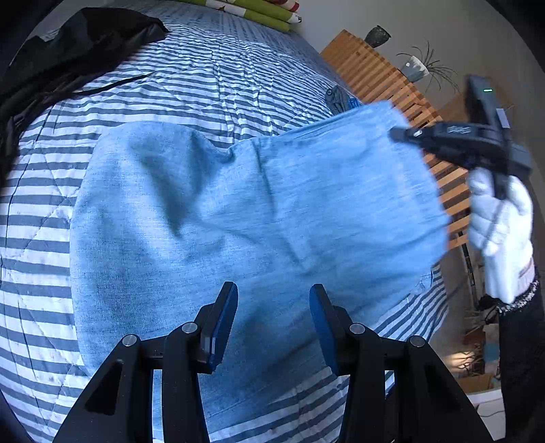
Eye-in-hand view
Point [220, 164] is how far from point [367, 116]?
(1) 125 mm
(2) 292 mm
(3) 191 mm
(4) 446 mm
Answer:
(3)
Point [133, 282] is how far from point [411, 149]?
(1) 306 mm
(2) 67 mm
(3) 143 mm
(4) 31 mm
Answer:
(1)
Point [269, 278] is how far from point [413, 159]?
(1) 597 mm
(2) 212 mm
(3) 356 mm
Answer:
(2)
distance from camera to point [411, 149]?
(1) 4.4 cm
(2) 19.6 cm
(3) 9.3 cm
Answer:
(2)
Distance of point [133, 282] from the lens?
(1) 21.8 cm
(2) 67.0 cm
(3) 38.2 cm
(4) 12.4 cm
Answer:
(4)
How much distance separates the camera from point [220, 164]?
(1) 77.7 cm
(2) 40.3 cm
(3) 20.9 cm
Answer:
(3)
